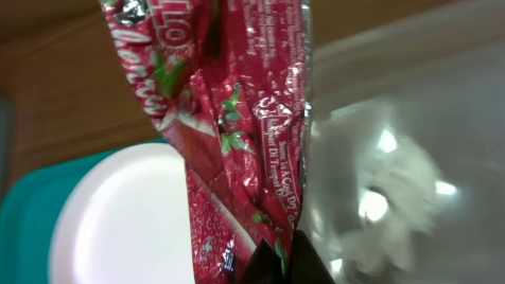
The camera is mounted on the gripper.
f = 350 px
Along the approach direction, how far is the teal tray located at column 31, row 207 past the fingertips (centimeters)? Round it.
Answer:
Approx. 22 cm
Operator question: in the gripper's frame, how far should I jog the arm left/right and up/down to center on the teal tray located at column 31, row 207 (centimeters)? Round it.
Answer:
Left: 27 cm, then down: 16 cm
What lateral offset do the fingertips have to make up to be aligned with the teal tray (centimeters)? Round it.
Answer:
Left: 27 cm
